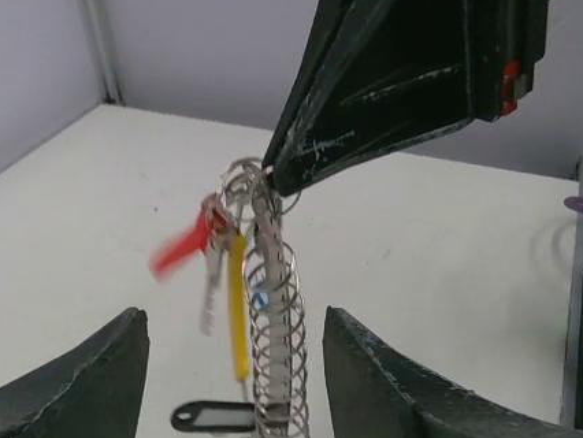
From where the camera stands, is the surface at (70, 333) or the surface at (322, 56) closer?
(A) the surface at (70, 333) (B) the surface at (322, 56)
B

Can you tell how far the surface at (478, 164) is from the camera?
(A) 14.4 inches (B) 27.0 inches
B

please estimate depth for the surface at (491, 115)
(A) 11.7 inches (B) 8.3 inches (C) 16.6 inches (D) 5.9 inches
B

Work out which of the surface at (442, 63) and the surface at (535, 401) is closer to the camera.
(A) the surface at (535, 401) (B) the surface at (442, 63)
B

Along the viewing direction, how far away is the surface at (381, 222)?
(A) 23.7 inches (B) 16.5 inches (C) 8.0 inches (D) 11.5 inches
A

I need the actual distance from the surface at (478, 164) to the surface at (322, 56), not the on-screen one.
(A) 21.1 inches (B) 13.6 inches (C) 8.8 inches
A

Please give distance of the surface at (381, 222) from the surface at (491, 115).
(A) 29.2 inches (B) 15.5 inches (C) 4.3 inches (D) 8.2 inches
B

